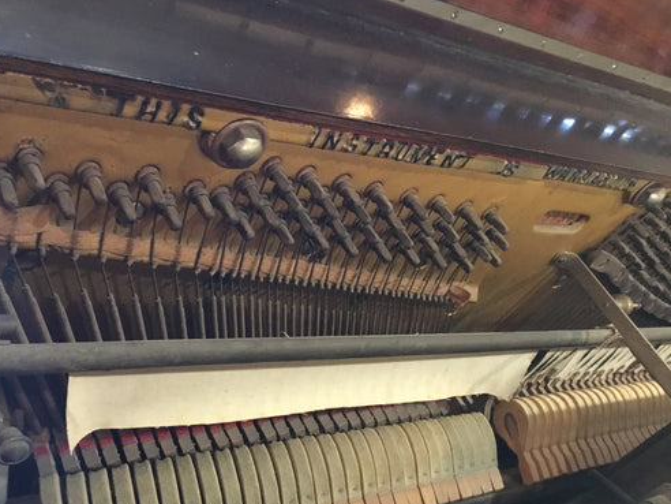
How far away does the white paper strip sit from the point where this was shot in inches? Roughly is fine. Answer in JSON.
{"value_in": 28}

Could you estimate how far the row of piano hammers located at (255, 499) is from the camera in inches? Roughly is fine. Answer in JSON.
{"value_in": 28}

